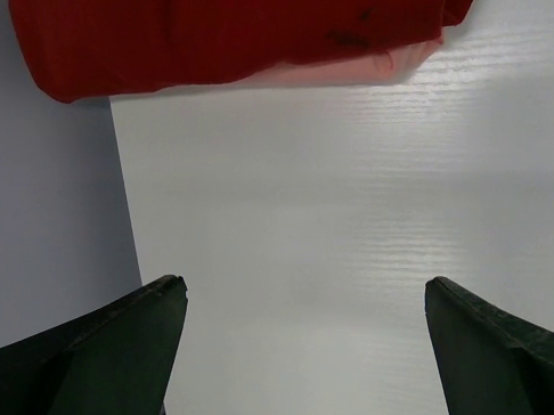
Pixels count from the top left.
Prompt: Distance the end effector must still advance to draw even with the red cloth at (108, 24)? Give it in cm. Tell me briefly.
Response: The red cloth at (108, 24): 12.4 cm.

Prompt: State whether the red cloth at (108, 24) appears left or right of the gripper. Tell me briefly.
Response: Looks like left.

